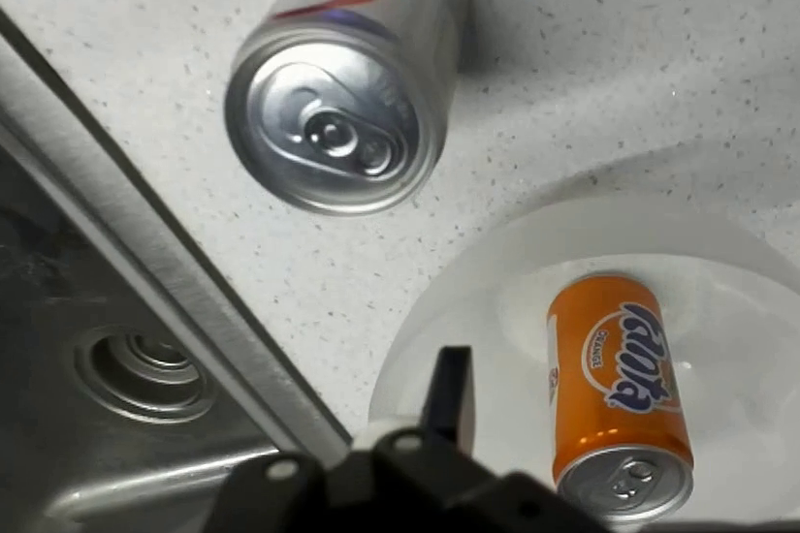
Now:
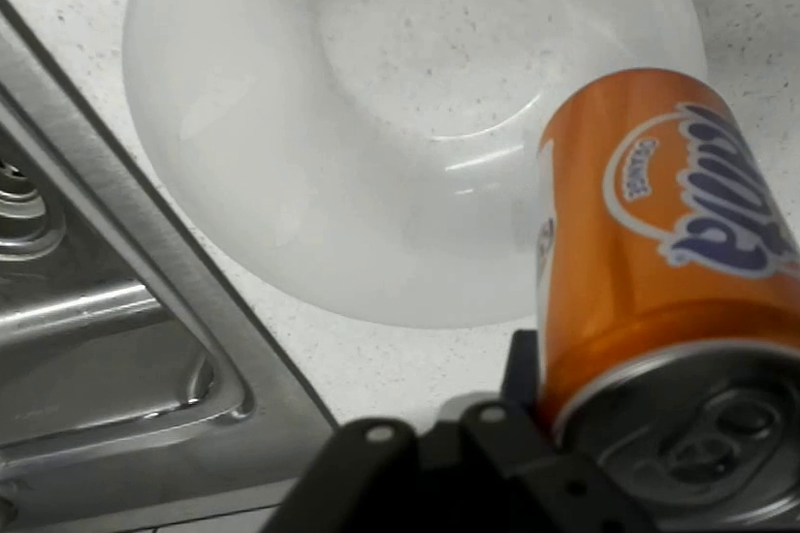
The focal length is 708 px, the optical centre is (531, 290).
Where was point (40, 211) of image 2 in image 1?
[192, 377]
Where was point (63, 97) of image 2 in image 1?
[268, 355]
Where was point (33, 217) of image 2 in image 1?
[186, 383]
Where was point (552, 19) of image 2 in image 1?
[699, 288]
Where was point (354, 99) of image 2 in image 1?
[517, 349]
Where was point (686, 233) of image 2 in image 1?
moved
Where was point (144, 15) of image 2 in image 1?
[392, 369]
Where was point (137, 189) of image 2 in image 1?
[318, 417]
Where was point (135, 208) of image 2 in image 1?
[314, 430]
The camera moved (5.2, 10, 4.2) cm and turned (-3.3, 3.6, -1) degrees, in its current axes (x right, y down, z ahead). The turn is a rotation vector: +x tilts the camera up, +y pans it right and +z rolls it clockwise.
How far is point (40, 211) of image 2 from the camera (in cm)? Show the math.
In image 1: (192, 377)
Lens distortion: small
Corrected for the turn = (192, 377) rotated by (3.3, -3.6, 1) degrees = (136, 332)
Disparity in y = 332 - 211 = 121 px
Pixels from centre = 332 - 290 = 42 px
Depth = (focal length × move down - pixels from centre × move ahead) / disparity = (708 × 10 - 42 × 4.2) / 121 = (7080 - 176.4) / 121 = 6903.6 / 121 = 57.1 cm
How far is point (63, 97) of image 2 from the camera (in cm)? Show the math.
In image 1: (268, 355)
Lens distortion: small
Corrected for the turn = (268, 355) rotated by (3.3, -3.6, 1) degrees = (216, 310)
Disparity in y = 310 - 97 = 213 px
Pixels from centre = 310 - 290 = 20 px
Depth = (focal length × move down - pixels from centre × move ahead) / disparity = (708 × 10 - 20 × 4.2) / 213 = (7080 - 84) / 213 = 6996 / 213 = 32.8 cm
